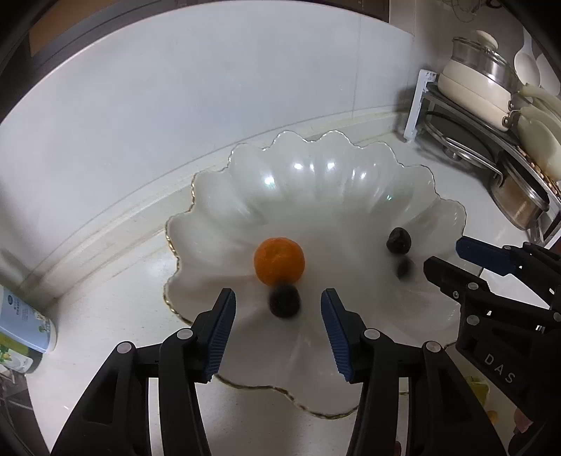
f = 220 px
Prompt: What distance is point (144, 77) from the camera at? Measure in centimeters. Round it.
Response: About 13 centimeters.

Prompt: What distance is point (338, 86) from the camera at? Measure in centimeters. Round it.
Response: About 26 centimeters.

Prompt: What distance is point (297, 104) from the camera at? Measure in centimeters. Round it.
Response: About 26 centimeters.

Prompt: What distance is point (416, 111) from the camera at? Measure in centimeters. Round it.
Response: About 29 centimeters.

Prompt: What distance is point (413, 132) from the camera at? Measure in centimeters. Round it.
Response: About 34 centimeters.

